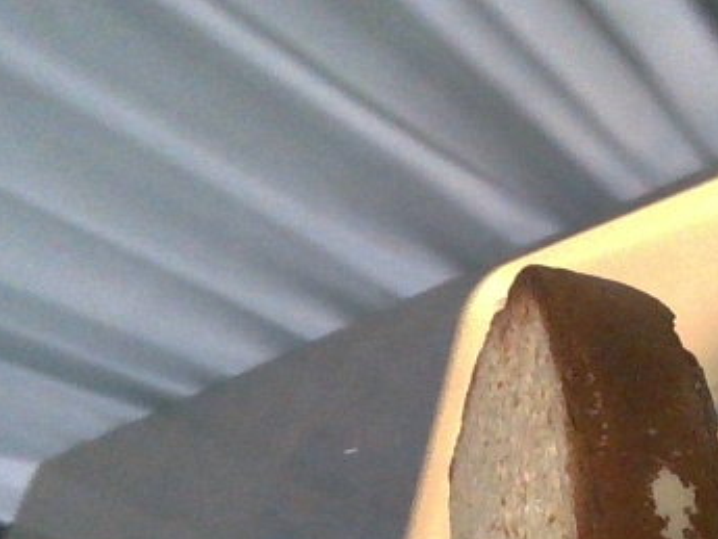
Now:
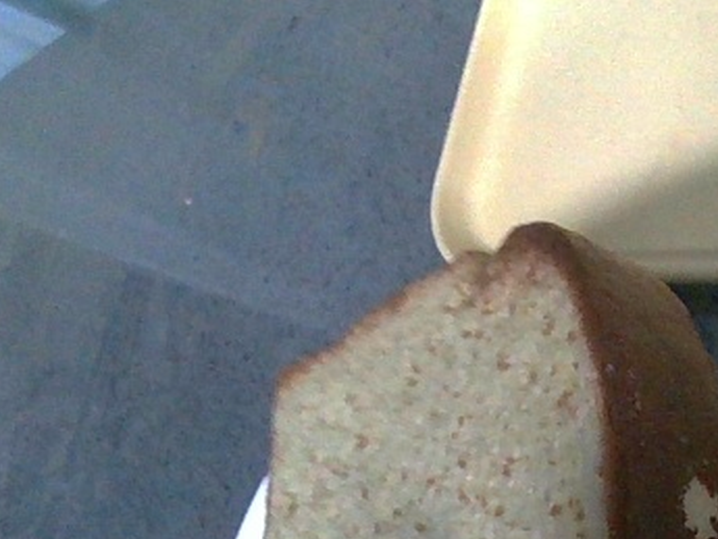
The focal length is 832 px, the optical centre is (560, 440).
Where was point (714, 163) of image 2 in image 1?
out of view
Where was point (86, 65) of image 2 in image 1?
[167, 439]
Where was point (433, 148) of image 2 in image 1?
[409, 519]
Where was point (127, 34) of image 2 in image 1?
[202, 422]
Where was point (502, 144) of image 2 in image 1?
[445, 520]
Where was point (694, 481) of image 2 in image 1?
moved
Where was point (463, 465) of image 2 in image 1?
moved
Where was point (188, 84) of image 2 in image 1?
[249, 462]
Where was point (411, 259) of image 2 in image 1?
out of view
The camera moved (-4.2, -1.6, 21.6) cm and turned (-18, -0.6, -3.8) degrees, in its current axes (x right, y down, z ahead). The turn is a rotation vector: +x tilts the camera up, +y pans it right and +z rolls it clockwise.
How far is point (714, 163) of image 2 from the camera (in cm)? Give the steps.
In image 1: out of view, so can't triangulate
Depth by eye ~ 19.9 cm
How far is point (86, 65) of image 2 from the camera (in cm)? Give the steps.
In image 1: (167, 439)
Lens distortion: small
Without the rotation = (167, 439) rotated by (18, 0.6, 3.8) degrees = (166, 141)
Disparity in x = 166 - 86 = 80 px
Pixels from centre = 166 - 560 = -394 px
Depth = (focal length * move right - pixels from centre * move ahead) / disparity = (832 * (-4.2) - (-394) * 21.6) / 80 = (-3494.4 - (-8510.4)) / 80 = 5016 / 80 = 62.7 cm
